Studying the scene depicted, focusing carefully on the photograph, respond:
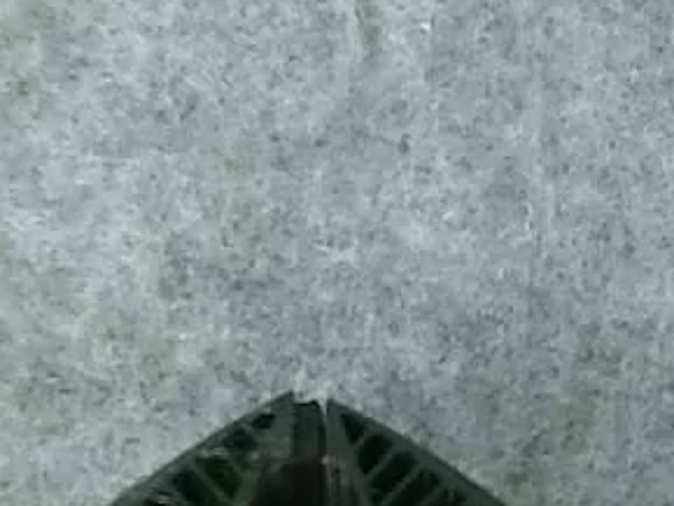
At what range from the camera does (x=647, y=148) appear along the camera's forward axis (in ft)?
0.465

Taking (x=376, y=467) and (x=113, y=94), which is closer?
(x=376, y=467)

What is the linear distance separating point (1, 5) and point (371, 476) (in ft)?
0.264

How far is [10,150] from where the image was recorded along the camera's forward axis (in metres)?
0.143

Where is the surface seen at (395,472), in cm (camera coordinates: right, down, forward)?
(0.6, 2.5, 11.7)

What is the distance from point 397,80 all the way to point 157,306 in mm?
44

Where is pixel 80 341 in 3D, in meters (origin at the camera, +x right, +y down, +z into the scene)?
(-0.034, 0.012, 0.140)

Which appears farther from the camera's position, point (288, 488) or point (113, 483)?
point (113, 483)

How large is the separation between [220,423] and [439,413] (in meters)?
0.029

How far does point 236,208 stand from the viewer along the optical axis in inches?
5.58

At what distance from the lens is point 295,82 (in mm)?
143

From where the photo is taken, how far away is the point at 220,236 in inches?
5.56

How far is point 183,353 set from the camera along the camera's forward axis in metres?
0.140

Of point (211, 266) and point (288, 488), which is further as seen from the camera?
point (211, 266)

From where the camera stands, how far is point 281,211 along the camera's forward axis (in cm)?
14.2

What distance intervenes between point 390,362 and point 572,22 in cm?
5.2

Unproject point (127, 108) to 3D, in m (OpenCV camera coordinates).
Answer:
(-0.028, -0.019, 0.143)

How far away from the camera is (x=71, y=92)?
0.143 meters

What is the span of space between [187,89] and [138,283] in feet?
0.087

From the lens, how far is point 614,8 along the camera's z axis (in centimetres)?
14.3

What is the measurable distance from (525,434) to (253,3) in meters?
0.068
